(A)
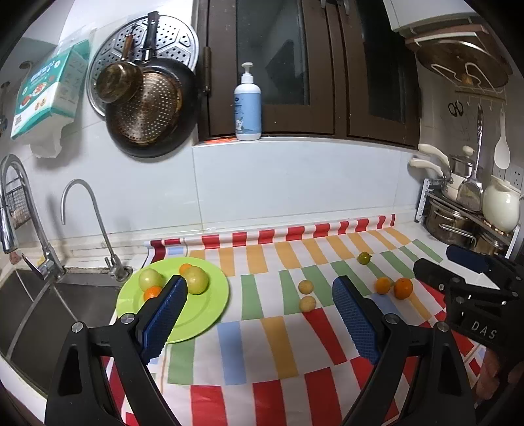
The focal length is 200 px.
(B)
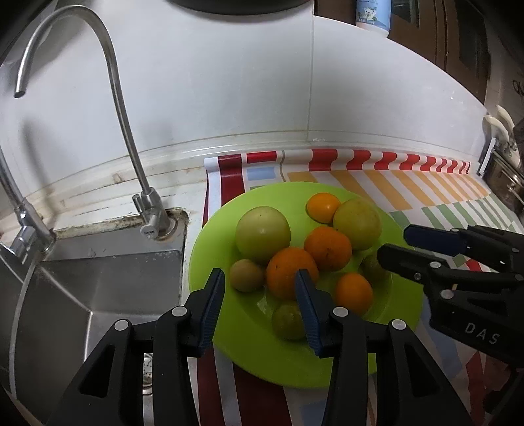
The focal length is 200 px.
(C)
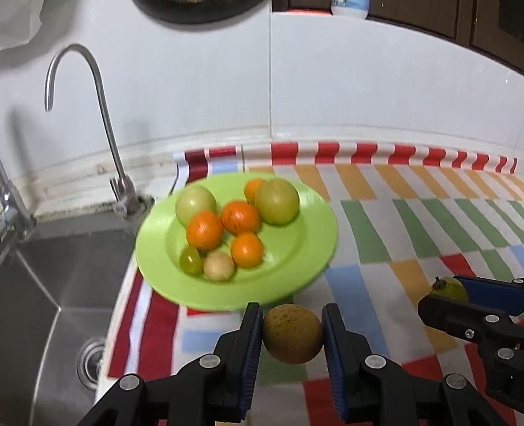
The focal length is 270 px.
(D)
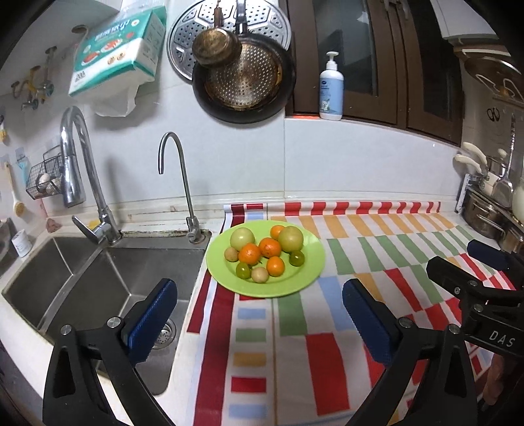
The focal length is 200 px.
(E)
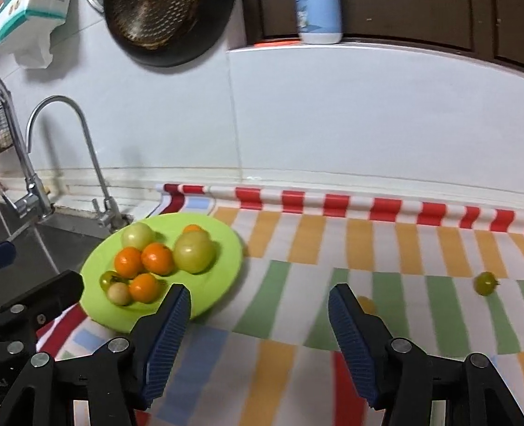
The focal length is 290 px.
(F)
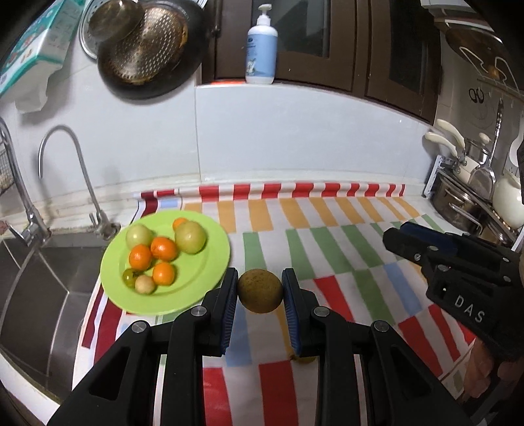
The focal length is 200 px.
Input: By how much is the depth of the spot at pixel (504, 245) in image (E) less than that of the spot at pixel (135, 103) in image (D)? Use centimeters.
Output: 6.1cm
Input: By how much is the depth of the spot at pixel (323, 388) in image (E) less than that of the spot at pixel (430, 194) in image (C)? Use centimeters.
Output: 15.3cm
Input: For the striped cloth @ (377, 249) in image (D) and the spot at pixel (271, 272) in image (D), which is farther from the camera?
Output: The striped cloth @ (377, 249) in image (D)
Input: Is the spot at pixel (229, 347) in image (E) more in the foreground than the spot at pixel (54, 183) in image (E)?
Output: Yes
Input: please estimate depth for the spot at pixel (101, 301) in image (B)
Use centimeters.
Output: Roughly 16.3cm
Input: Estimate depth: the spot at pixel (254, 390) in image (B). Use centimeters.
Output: Roughly 10.0cm
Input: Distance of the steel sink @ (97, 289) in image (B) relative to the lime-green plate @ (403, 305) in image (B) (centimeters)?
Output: Roughly 32.9cm
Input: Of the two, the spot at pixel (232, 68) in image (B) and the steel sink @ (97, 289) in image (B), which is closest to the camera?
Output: The steel sink @ (97, 289) in image (B)
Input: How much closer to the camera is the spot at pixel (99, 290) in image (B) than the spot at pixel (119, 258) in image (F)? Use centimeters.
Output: 10.3cm
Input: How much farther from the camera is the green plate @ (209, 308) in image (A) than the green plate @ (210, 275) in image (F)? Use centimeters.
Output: 4.1cm
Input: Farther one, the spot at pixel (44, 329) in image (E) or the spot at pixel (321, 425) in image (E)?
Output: The spot at pixel (44, 329) in image (E)
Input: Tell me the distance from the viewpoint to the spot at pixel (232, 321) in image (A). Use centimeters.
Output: Roughly 29.4cm
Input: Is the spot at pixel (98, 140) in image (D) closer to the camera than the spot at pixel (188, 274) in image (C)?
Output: No
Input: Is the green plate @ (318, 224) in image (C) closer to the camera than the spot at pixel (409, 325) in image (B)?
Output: No
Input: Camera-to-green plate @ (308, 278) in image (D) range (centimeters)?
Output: Roughly 31.0cm
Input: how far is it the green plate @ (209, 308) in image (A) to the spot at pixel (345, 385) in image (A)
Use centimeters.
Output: Roughly 24.0cm
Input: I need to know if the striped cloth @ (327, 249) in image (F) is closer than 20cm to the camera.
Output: No
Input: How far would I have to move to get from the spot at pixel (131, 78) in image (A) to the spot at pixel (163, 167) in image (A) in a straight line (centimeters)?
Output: Roughly 21.9cm
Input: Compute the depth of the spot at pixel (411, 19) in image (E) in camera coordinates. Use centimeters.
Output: Roughly 31.3cm
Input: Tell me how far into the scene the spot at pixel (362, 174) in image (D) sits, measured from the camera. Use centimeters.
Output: Roughly 48.9cm
